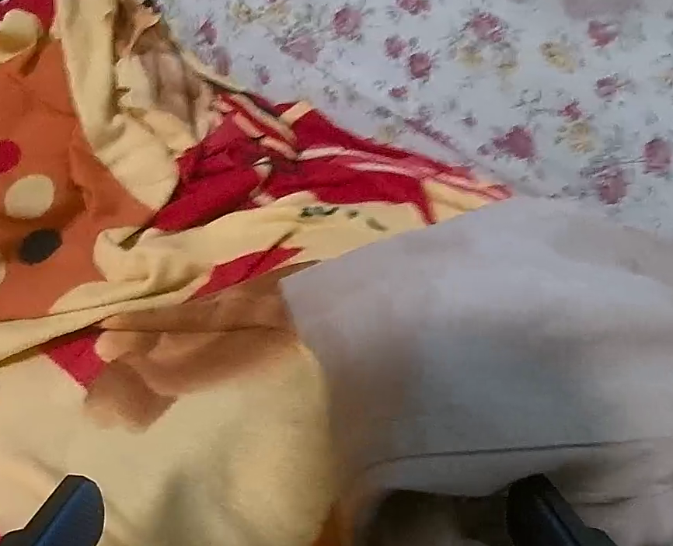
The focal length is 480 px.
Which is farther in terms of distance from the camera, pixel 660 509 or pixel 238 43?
pixel 238 43

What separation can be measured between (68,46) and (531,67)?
346mm

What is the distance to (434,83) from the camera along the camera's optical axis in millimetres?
340

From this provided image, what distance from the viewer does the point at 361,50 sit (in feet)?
1.143

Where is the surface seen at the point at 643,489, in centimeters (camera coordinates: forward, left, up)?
(10.5, -8.9, -5.7)

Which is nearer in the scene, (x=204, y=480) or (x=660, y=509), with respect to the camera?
(x=660, y=509)

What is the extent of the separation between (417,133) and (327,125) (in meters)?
0.069

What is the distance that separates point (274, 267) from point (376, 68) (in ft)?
0.674

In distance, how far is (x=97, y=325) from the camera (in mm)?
199

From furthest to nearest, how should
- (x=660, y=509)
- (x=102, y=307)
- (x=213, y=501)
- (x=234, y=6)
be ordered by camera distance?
(x=234, y=6)
(x=102, y=307)
(x=213, y=501)
(x=660, y=509)

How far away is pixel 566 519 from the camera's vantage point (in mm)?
83

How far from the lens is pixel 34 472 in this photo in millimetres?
142

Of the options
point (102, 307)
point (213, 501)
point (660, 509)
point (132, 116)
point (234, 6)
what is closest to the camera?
point (660, 509)

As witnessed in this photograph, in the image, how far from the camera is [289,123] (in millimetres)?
364

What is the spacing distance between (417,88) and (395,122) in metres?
0.033

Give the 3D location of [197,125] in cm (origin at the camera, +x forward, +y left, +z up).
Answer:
(35.3, 10.7, 11.8)

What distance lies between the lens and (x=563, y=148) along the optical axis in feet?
1.053

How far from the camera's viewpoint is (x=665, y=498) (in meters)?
0.103

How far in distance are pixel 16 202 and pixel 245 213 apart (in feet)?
0.467

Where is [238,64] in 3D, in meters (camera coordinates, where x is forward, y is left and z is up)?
(0.377, 0.080, 0.180)

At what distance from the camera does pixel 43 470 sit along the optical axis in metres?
0.143

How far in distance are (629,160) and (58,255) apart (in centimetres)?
39.2

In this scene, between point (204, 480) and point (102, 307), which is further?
point (102, 307)
